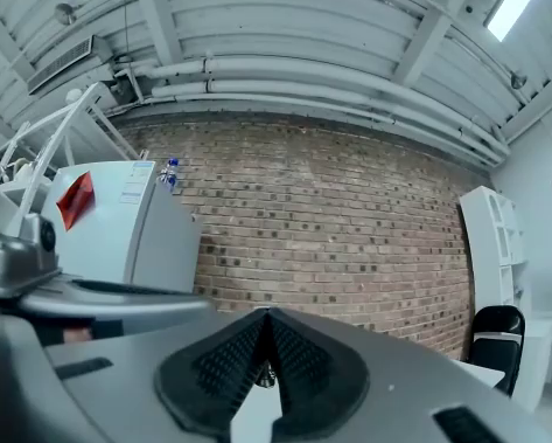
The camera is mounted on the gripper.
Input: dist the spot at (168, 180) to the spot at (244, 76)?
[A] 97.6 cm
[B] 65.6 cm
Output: [A]
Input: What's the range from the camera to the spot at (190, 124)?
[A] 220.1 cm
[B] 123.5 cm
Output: [B]
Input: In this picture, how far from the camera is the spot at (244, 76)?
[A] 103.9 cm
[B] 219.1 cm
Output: [A]
